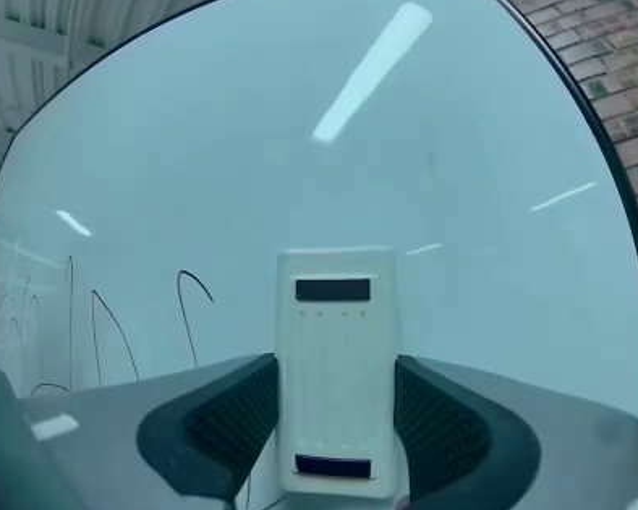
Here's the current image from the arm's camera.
### How far into the scene is the eraser at pixel (x=339, y=371), counting from the camera? Reply in plain English.
Depth: 9.3 cm.

### How far does the point at (x=174, y=106) sit from the eraser at pixel (x=339, y=371)? Reply in plain English.
27.0 cm

### Estimate, in the real 3D scene, the distance from the point at (x=238, y=405) to the point at (x=370, y=450). Reply in plain English.
Best guess: 5.5 cm.

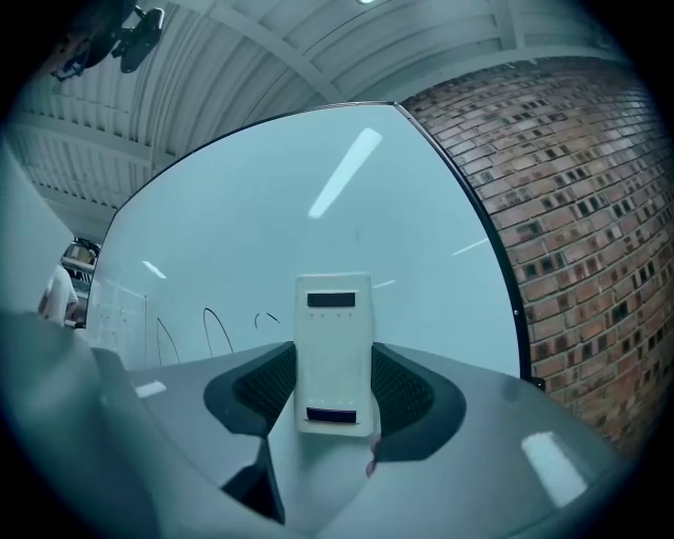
### How far into the scene is the eraser at pixel (x=335, y=353), counting from the camera? Reply in plain English.
Depth: 9.1 cm.

### How far does the point at (x=266, y=218) sit from the eraser at pixel (x=335, y=353)? Reply in plain English.
16.2 cm

### Estimate, in the real 3D scene, the distance from the point at (x=265, y=199) to the point at (x=371, y=262). Reply in plain English.
Best guess: 15.4 cm.

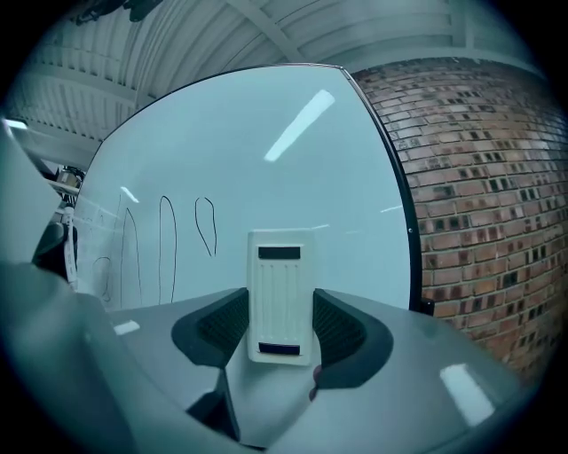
### How far into the scene is the white eraser at pixel (x=281, y=297), counting from the camera? Reply in plain English.
Depth: 9.1 cm.

### How far does the point at (x=203, y=199) sit from the white eraser at pixel (x=281, y=297)? Reply in plain English.
14.3 cm

### Estimate, in the real 3D scene, the distance from the point at (x=179, y=189) to the point at (x=338, y=161). Reply in plain English.
Best guess: 21.6 cm.

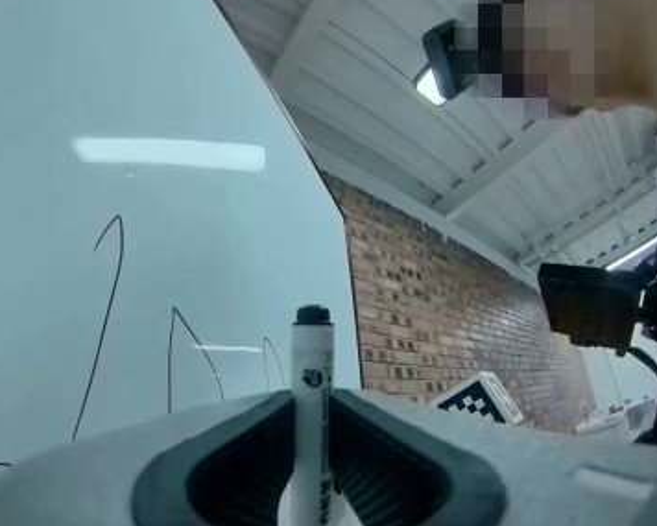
### How far into the scene is the point at (x=218, y=305), counting from the camera? Reply in plain English.
Depth: 20.3 cm.

### How far does the point at (x=489, y=159) sit from the point at (x=218, y=305)? Reply in plain English.
244.3 cm

### Estimate, in the real 3D scene, the distance from the point at (x=560, y=370) to the point at (x=388, y=32). Reply in plain English.
Best guess: 351.8 cm.

